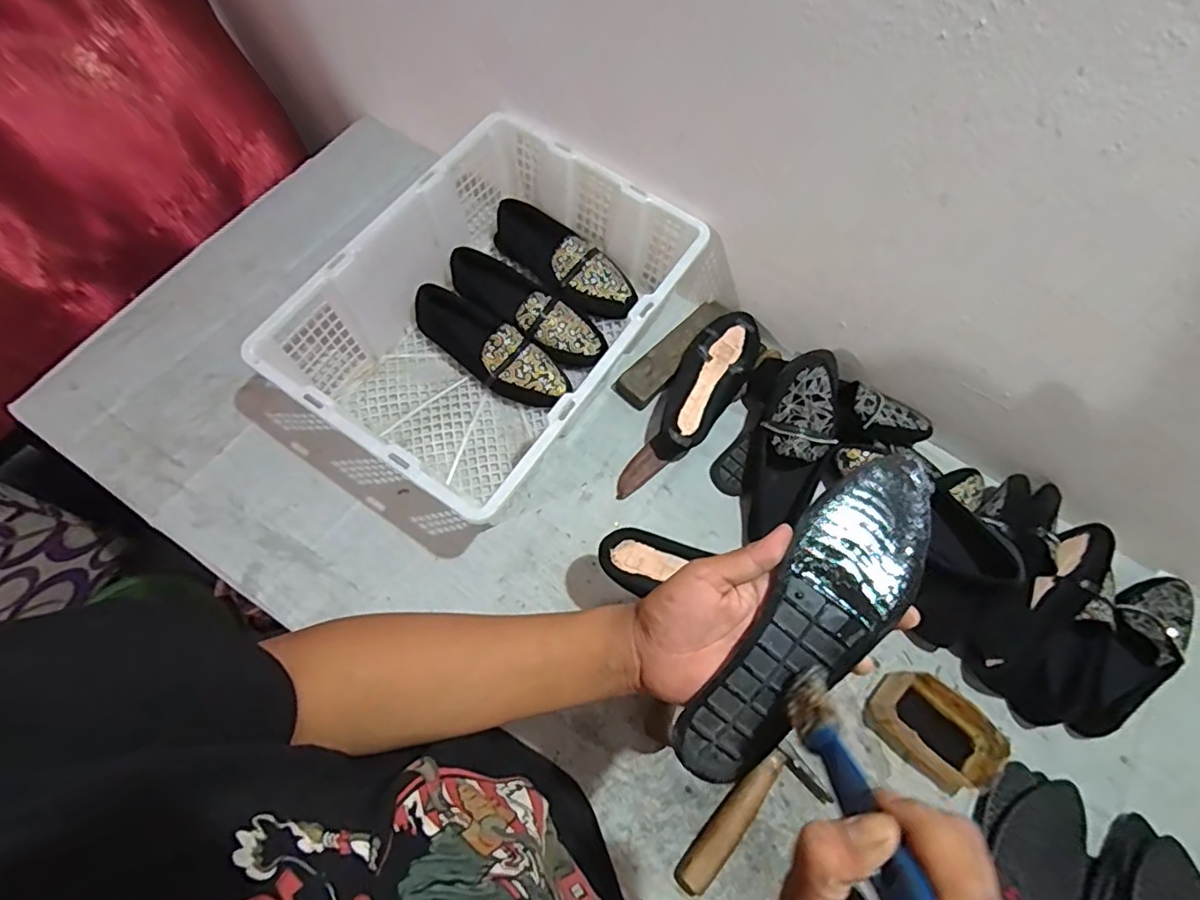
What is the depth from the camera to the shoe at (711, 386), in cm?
80.6
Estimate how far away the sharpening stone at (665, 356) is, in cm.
83.7
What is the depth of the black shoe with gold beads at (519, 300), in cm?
84.6
